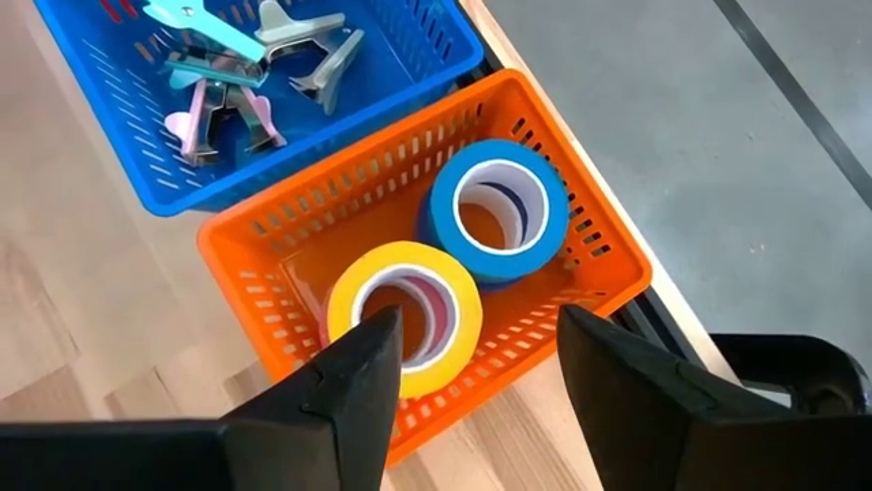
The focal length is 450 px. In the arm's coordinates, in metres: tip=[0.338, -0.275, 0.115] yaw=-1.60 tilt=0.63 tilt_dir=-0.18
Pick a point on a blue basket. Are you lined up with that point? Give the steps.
Blue basket: at (162, 137)
Spot straight below the gripper: (452, 339)
Offset right in the image ~ -0.133 m
Offset up in the image ~ 0.091 m
Image right, in the arm's axes = (cos(yaw), sin(yaw)) = (cos(-1.60), sin(-1.60)) = (-0.029, -1.000)
Image up, in the arm's axes = (-sin(yaw), cos(yaw)) = (1.000, -0.029)
Move = offset right * image right + offset up * image up = -0.133 * (-0.029, -1.000) + 0.091 * (1.000, -0.029) = (0.095, 0.130) m
New position = tip + move = (0.338, -0.275) + (0.095, 0.130) = (0.433, -0.145) m
Length of the move = sqrt(0.095**2 + 0.130**2) = 0.161 m
Lined up (within 0.02 m)? 0.161 >= 0.02, so no
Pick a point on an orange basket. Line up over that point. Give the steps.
Orange basket: at (259, 278)
Spot straight below the gripper: (452, 339)
Offset right in the image ~ -0.081 m
Offset up in the image ~ 0.026 m
Image right, in the arm's axes = (cos(yaw), sin(yaw)) = (cos(-1.60), sin(-1.60)) = (-0.029, -1.000)
Image up, in the arm's axes = (-sin(yaw), cos(yaw)) = (1.000, -0.029)
Move = offset right * image right + offset up * image up = -0.081 * (-0.029, -1.000) + 0.026 * (1.000, -0.029) = (0.028, 0.080) m
New position = tip + move = (0.338, -0.275) + (0.028, 0.080) = (0.366, -0.195) m
Length of the move = sqrt(0.028**2 + 0.080**2) = 0.085 m
Lined up before the move (within 0.02 m)? 0.085 >= 0.02, so no
